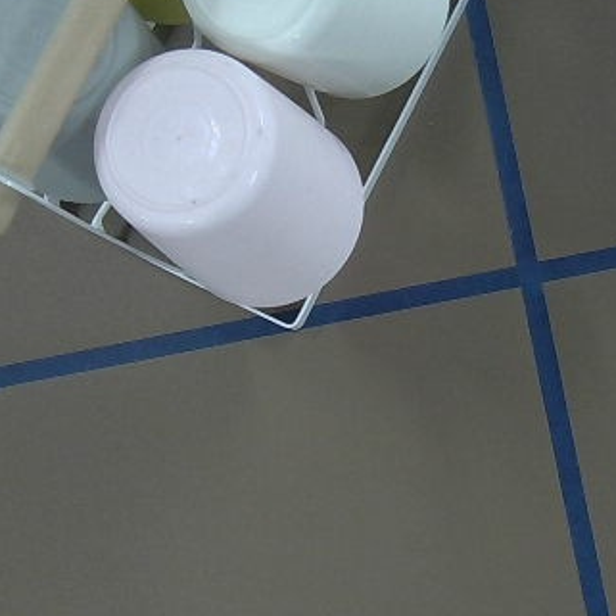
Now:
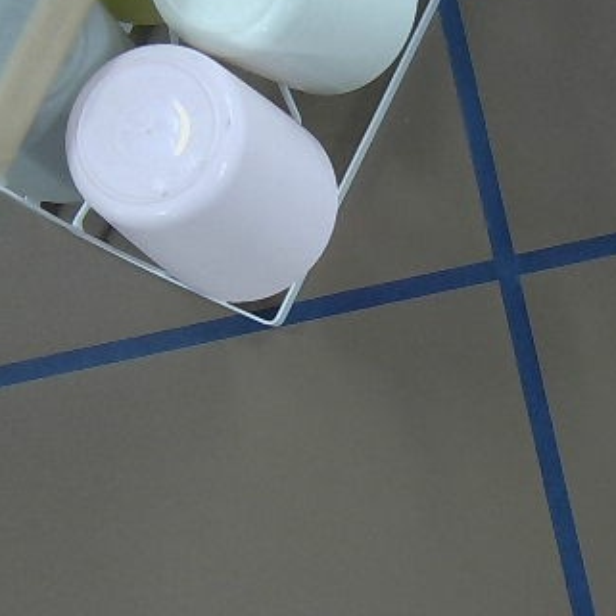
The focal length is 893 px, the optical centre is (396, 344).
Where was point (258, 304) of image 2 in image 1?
[279, 308]
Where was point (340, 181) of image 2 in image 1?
[364, 184]
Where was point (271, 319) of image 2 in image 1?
[290, 322]
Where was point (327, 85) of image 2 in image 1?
[355, 89]
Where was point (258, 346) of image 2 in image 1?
[276, 348]
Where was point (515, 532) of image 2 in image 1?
[532, 542]
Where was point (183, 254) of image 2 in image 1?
[209, 261]
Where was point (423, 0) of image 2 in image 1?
[452, 3]
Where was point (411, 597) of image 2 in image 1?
[427, 605]
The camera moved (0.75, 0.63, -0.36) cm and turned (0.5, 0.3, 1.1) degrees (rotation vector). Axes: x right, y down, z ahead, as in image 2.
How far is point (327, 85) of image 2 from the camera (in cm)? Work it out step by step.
In image 1: (355, 89)
Lens distortion: small
Corrected for the turn = (355, 89) rotated by (-0.5, -0.3, -1.1) degrees = (346, 98)
Parallax in x = 346 - 327 = 19 px
Pixels from centre = 346 - 396 = -50 px
Depth = (focal length · move right - pixels from centre · move ahead) / parallax = (893 · 0.75 - (-50) · (-0.36)) / 19 = (669.75 - 18) / 19 = 651.75 / 19 = 34.3 cm
